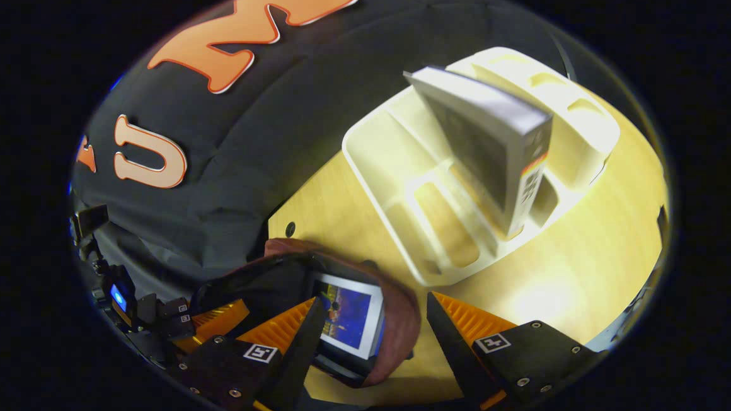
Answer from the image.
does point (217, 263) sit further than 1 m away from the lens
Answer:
No.
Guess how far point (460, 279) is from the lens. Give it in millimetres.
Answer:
259 mm.
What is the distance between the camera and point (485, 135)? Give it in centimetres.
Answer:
11.5 cm.
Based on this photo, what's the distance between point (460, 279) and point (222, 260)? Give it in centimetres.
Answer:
74.1 cm.
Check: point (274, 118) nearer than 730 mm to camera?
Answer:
Yes.
